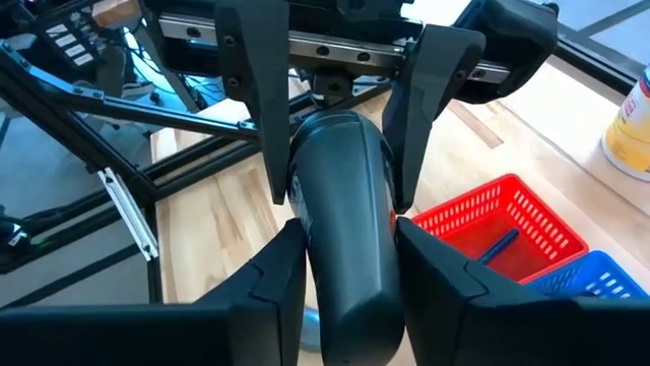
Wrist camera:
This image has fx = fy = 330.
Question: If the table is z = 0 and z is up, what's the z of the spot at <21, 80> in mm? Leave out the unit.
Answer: 256

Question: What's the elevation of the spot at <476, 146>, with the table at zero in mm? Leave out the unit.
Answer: 0

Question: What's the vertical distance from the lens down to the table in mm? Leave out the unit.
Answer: 410

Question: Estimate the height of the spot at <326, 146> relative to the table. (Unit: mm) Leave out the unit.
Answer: 333

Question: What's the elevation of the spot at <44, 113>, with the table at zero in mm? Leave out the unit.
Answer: 214

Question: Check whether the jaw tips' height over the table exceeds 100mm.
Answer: Yes

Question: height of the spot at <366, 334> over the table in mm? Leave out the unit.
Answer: 330

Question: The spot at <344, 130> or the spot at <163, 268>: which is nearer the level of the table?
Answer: spot at <163, 268>

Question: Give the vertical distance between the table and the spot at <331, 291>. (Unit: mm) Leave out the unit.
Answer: 334

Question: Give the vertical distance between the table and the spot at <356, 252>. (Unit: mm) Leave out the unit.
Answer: 335

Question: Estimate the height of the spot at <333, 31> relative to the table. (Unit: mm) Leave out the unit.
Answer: 323

